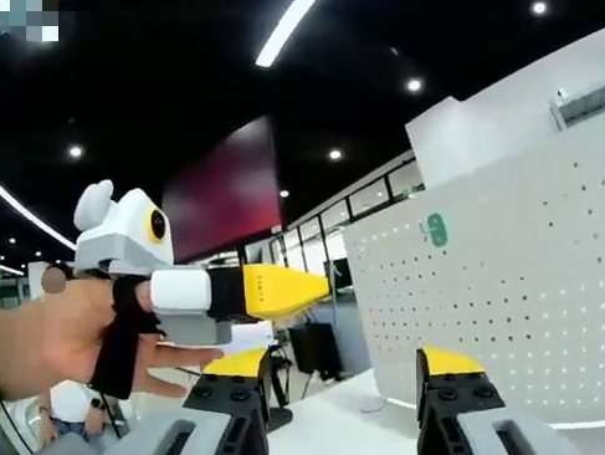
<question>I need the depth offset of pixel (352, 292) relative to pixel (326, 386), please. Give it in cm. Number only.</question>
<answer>60</answer>
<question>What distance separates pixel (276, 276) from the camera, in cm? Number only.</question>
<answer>14</answer>
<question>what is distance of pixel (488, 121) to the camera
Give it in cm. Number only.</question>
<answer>204</answer>
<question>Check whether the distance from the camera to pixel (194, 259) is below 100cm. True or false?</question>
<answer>True</answer>
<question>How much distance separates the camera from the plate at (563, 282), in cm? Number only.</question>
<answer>17</answer>
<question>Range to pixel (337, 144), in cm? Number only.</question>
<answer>367</answer>
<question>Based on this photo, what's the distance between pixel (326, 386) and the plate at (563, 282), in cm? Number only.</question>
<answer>240</answer>
